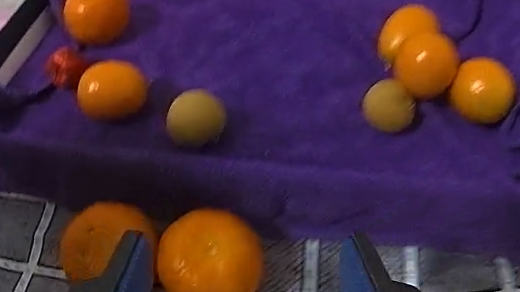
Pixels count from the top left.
**Question:** Which is the far one, the purple towel at (270, 23) or the yellow-green fruit at (389, 107)?
**Answer:** The purple towel.

**Question:** Is the yellow-green fruit at (389, 107) small enough across to fit a 5 centimetres opening?
**Answer:** Yes.

**Question:** I need the actual distance from the purple towel at (270, 23) to the yellow-green fruit at (389, 107), not the on-screen one. (Unit: centimeters) No need to be exact.
**Answer:** 10 centimetres.

